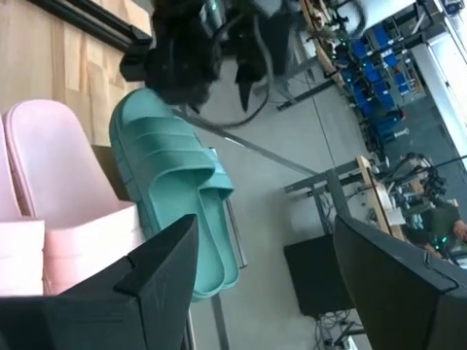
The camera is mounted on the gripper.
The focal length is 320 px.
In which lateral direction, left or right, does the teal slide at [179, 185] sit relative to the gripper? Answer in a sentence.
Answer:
Aligning the TCP with the teal slide at [179, 185] requires a shift to the left.
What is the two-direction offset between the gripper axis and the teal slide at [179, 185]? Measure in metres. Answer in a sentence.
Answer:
The in-plane displacement from the gripper axis to the teal slide at [179, 185] amounts to 0.098 m to the left and 0.110 m down.
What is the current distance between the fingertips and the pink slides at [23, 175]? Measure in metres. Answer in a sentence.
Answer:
Right now, the pink slides at [23, 175] is 0.274 m from the gripper tips.
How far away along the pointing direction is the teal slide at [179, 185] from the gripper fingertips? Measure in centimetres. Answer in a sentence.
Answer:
The forward offset of the teal slide at [179, 185] from the gripper's fingertips along the approach axis is 29.8 cm.
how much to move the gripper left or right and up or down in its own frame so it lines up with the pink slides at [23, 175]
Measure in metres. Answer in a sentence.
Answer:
Aligning the claw with the pink slides at [23, 175] in the gripper's frame takes 0.210 m to the left and 0.047 m down.
